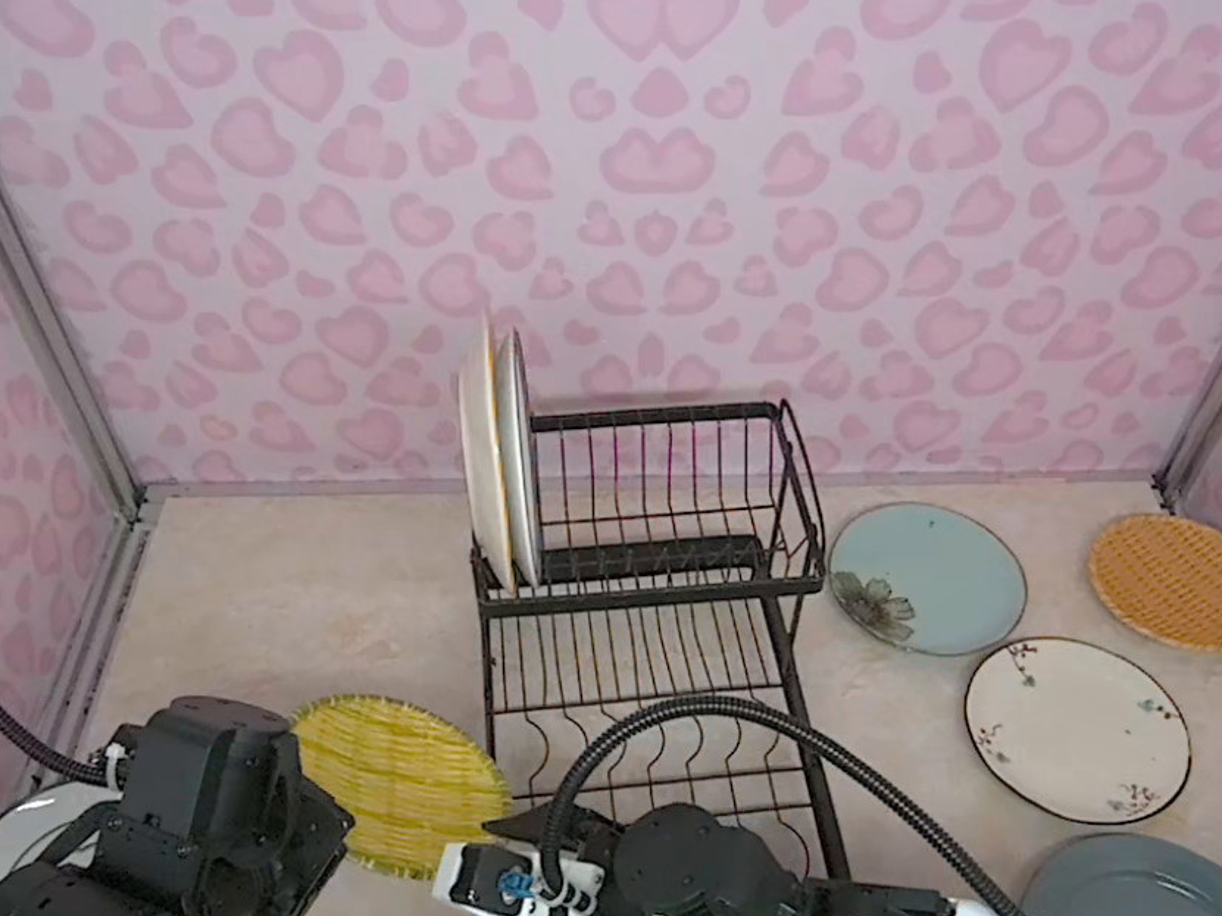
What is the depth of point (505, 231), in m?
1.03
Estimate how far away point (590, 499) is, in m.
0.93
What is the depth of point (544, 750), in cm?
98.6
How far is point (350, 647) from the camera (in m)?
1.09
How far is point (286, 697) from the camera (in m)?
1.06
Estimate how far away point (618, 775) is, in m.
0.98
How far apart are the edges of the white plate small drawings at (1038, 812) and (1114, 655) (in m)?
0.20
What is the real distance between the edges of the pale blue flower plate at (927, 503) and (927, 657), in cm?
19.2
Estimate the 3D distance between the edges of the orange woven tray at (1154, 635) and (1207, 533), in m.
0.15
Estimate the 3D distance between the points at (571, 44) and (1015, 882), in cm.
79.1
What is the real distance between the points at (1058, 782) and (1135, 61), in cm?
61.5
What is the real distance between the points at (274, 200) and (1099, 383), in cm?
85.7
